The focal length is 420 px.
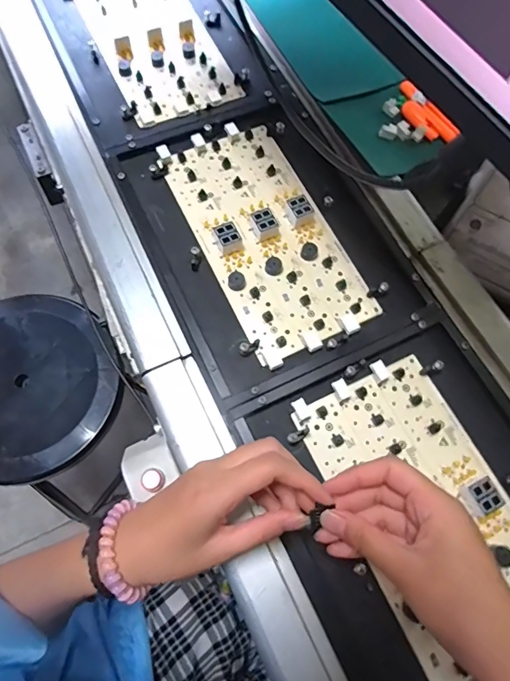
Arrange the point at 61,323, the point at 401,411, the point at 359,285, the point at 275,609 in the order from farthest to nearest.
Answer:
the point at 61,323 → the point at 359,285 → the point at 401,411 → the point at 275,609

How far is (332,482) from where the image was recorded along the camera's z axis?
0.281 m

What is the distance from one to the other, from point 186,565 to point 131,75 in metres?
0.523

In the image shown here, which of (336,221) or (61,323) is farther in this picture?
(61,323)

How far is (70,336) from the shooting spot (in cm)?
72.0

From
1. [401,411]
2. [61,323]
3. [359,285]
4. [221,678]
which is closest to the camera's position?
[401,411]

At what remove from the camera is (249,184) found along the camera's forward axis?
46.1 cm

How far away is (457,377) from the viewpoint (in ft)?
1.295

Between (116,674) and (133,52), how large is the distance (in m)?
0.690

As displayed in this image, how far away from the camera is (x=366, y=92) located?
0.513 m

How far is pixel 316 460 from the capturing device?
0.361 meters

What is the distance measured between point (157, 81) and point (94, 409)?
0.469 meters

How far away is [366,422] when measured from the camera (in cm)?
37.6

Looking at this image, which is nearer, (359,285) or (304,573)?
(304,573)

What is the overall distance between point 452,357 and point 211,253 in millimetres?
251

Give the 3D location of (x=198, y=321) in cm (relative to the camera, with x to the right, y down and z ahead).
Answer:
(-5.3, -1.8, 39.8)

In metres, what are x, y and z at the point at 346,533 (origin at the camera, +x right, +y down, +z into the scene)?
(0.057, 0.120, 0.264)

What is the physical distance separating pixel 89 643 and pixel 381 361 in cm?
42.8

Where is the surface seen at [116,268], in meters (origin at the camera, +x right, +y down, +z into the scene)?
(-0.132, -0.069, 0.402)

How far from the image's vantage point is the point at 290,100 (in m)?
0.496

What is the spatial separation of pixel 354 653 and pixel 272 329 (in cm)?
26.5

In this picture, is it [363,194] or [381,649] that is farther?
[363,194]

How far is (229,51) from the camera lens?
20.91 inches
